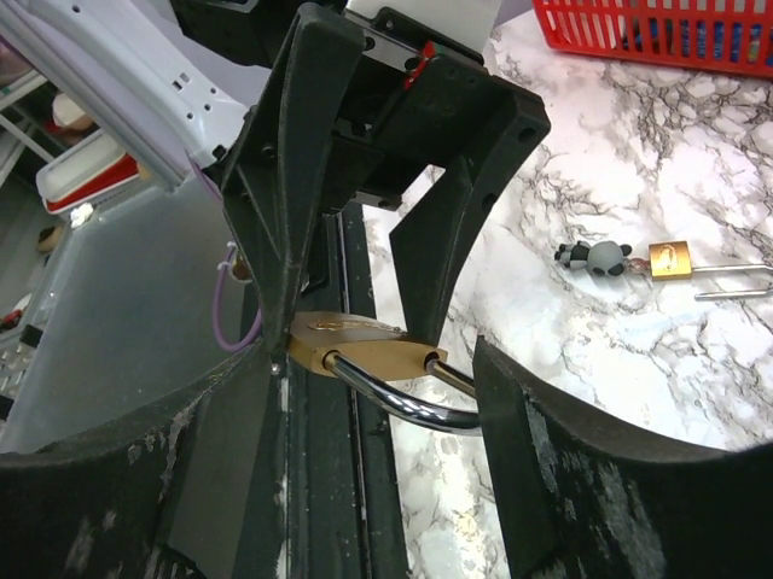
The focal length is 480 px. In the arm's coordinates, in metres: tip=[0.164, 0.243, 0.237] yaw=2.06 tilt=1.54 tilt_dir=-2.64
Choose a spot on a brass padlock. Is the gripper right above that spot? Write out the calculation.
Brass padlock: at (377, 346)
Where the gripper would land: (385, 371)
Error right in the picture ~ -0.011 m
Error up in the picture ~ 0.023 m
Picture right, in the arm's axes = (cos(yaw), sin(yaw)) = (cos(2.06), sin(2.06)) = (-0.470, 0.883)
Picture up, in the arm's axes = (-sin(yaw), cos(yaw)) = (-0.883, -0.470)
Move = error right * picture right + error up * picture up = -0.011 * (-0.470, 0.883) + 0.023 * (-0.883, -0.470) = (-0.015, -0.021) m
Goal = tip + move = (0.164, 0.243) + (-0.015, -0.021) = (0.149, 0.222) m
Distance to move = sqrt((-0.015)**2 + (-0.021)**2) = 0.026 m
Lined up (within 0.02 m)? 0.026 >= 0.02, so no
